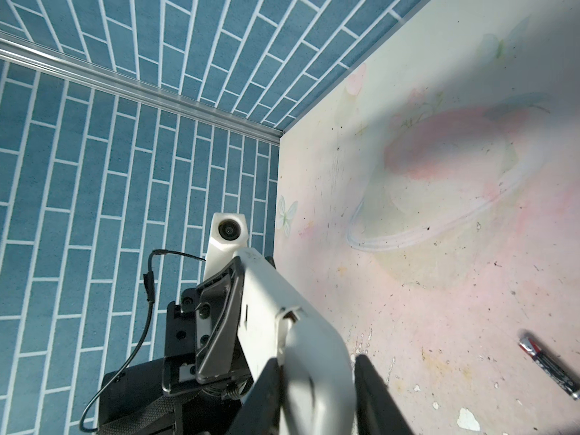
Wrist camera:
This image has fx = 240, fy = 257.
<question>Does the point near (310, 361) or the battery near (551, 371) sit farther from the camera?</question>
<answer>battery</answer>
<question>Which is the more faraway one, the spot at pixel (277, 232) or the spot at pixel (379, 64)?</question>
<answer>spot at pixel (277, 232)</answer>
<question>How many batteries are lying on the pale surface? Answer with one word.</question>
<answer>One</answer>
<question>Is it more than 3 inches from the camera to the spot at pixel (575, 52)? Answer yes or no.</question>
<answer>Yes</answer>
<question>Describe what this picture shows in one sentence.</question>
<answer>A white and black robot gripper with a camera attached reaches over a worn, pale pink and white surface beside blue brick-patterned walls, with a small dark cylinder that looks like a battery lying at the lower right.</answer>
